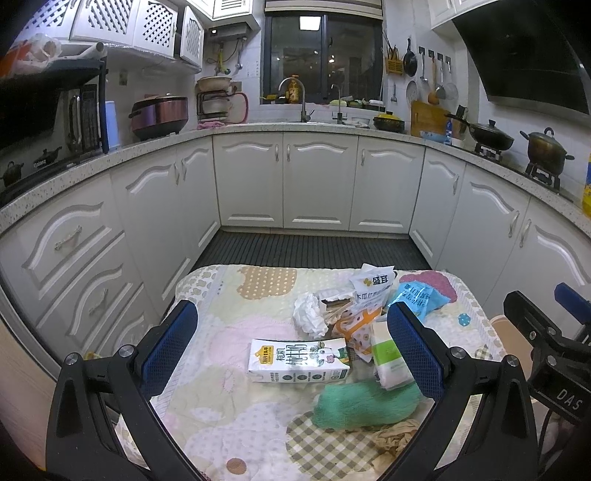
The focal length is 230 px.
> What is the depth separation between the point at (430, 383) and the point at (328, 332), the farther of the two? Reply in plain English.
0.222 meters behind.
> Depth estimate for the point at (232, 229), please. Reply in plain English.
The camera is 1.612 meters from the point at (232, 229).
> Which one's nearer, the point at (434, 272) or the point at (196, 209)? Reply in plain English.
The point at (434, 272), by the look of it.
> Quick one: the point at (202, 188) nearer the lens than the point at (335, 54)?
Yes
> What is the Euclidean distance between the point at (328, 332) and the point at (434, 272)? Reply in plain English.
I get 0.314 meters.
